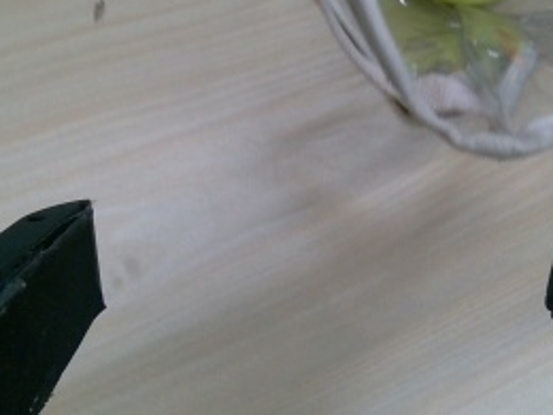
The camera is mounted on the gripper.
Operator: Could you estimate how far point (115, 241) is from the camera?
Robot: 20.8 centimetres
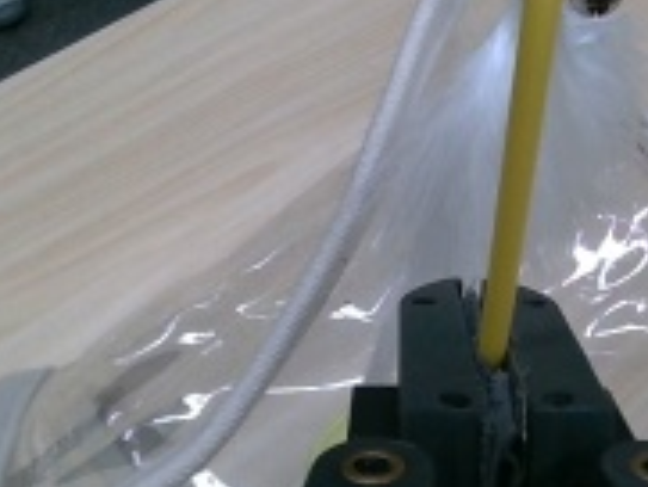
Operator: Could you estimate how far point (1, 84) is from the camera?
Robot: 36.4 centimetres
